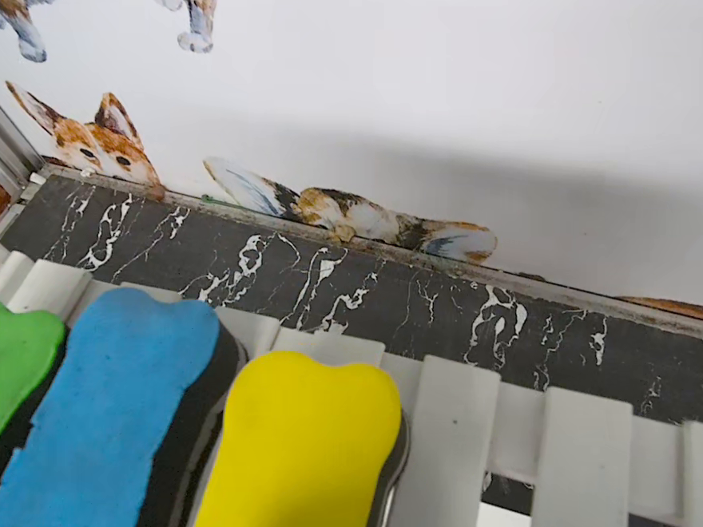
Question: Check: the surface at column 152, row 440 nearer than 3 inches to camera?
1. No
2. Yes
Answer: 1.

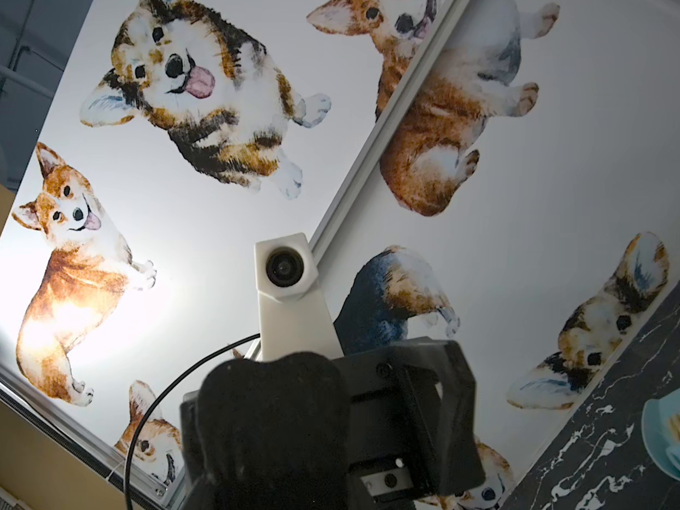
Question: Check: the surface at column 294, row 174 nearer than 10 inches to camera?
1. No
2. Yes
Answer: 1.

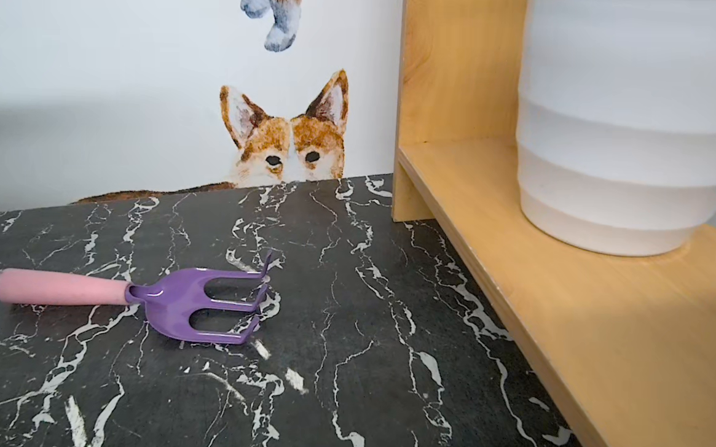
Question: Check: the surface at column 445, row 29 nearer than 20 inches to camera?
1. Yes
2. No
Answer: 1.

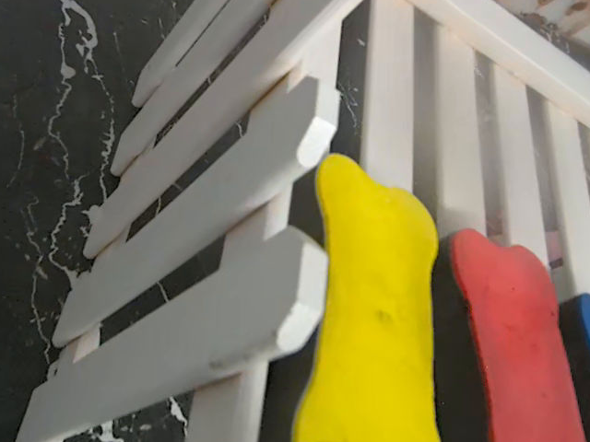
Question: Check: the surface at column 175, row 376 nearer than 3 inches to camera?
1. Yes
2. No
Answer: 2.

